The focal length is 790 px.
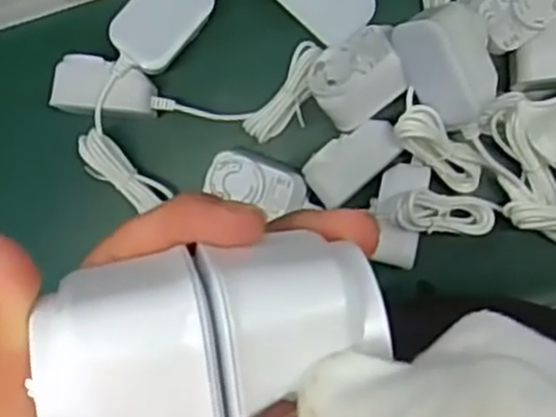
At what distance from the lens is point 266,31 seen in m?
0.548

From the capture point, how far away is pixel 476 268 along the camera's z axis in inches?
20.41

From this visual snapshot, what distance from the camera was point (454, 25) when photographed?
0.461m

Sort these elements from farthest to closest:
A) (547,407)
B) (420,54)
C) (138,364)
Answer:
1. (420,54)
2. (138,364)
3. (547,407)

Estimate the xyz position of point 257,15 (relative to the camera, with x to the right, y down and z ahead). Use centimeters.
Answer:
(-1.4, -13.5, 54.7)

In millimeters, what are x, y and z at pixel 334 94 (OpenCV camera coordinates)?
(36, -73, 507)

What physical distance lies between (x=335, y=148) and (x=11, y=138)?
0.233 m

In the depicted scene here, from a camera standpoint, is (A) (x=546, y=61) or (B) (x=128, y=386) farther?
(A) (x=546, y=61)

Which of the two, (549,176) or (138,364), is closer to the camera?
(138,364)

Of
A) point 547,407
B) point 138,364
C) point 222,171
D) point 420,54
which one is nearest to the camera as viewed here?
point 547,407

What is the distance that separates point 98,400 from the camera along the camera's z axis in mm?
151

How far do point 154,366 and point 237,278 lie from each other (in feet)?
0.078

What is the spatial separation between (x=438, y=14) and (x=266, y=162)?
0.147m

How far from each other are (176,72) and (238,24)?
0.188 ft

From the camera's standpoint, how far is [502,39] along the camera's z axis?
1.595ft

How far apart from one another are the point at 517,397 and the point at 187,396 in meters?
0.063

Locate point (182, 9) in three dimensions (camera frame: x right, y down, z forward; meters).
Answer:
(-0.063, -0.132, 0.519)

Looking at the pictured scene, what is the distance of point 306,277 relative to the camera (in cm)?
16.1

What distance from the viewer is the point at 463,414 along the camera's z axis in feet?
0.416

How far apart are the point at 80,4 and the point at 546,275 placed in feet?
1.229

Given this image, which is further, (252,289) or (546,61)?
(546,61)

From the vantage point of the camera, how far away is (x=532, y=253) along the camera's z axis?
0.536 meters

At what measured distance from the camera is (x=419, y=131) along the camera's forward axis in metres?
0.485
